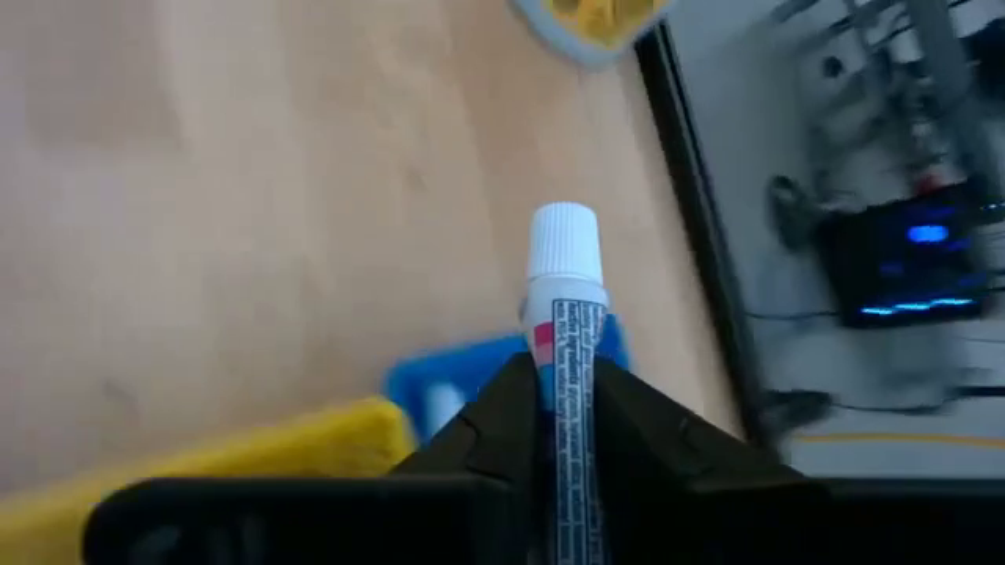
The white cap at (562, 226): how wide (cm)? Answer in a sentence.
Answer: The white cap at (562, 226) measures 1.4 cm across.
quick check: the blue basket at (462, 366) or the white cap at (562, 226) closer to cam? Answer in a sentence.
Answer: Of the blue basket at (462, 366) and the white cap at (562, 226), nearest the camera position is the white cap.
Please tell me the depth of the tube at (562, 313) as seen from the camera. Answer in cm. Answer in a sentence.
Answer: Relative to the camera, the tube at (562, 313) sits at a depth of 9.5 cm.
What's the 3D distance the yellow basket at (343, 441) to the white cap at (562, 226) (cm)? Answer in a sentence.
Answer: A straight line from the yellow basket at (343, 441) to the white cap at (562, 226) would be 12.3 cm long.
